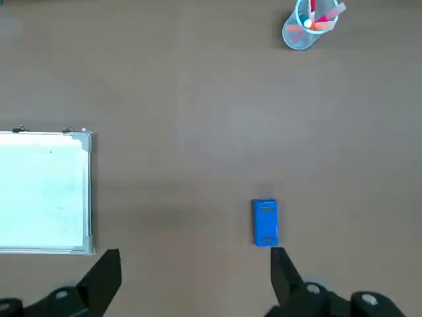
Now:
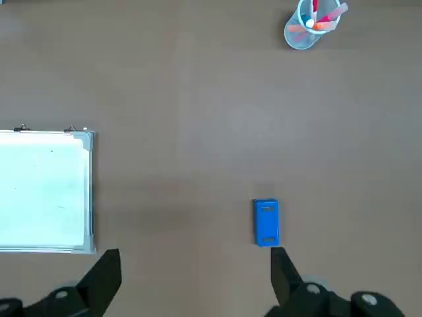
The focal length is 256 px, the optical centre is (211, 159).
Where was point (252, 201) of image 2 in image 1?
[251, 201]
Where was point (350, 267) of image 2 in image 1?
[349, 266]
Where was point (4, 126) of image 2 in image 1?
[4, 127]
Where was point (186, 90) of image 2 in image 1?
[185, 90]
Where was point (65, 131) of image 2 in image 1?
[64, 131]
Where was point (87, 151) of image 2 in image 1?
[86, 152]
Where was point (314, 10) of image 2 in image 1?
[312, 11]
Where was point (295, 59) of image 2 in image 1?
[294, 59]
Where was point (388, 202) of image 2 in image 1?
[386, 201]
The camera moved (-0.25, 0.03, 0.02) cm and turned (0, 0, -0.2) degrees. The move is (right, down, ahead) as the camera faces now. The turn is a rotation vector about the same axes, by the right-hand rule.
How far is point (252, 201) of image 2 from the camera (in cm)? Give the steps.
In image 1: (251, 201)
Lens distortion: small
Corrected for the turn = (251, 201) rotated by (0, 0, 0.2) degrees = (251, 201)
Shift in x = 251 - 252 = -1 px, too small to triangulate
Depth by eye ≈ 62.9 cm
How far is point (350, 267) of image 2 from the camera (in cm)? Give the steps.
In image 1: (349, 266)
Lens distortion: small
Corrected for the turn = (349, 266) rotated by (0, 0, 0.2) degrees = (349, 266)
Shift in x = 349 - 350 = -1 px, too small to triangulate
Depth by eye ≈ 63.8 cm
